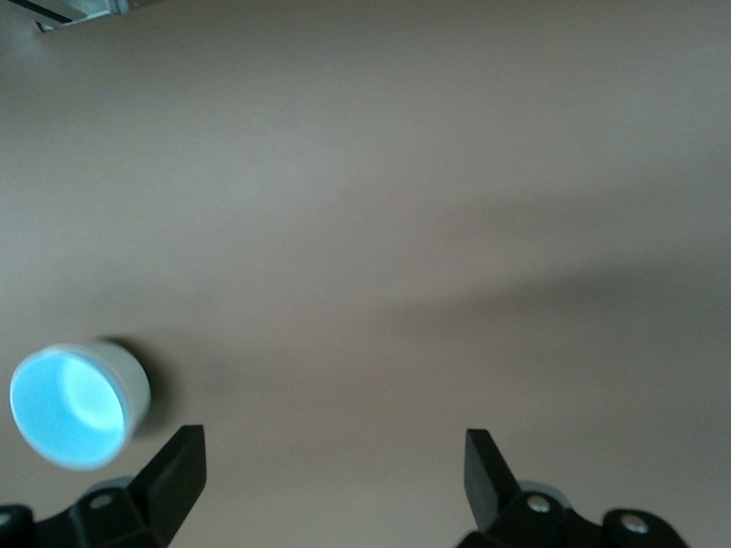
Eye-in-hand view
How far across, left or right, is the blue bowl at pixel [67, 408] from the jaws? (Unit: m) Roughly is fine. Around 0.30 m left.
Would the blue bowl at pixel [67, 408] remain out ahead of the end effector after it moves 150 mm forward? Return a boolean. True
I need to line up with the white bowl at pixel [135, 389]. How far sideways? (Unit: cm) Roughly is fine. About 22 cm left.
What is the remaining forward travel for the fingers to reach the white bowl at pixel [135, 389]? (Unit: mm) I'd say 270 mm.
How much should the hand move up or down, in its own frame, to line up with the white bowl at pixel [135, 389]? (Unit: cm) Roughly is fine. You'd move 9 cm down.
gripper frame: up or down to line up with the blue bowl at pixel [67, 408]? It's down in the gripper's frame.
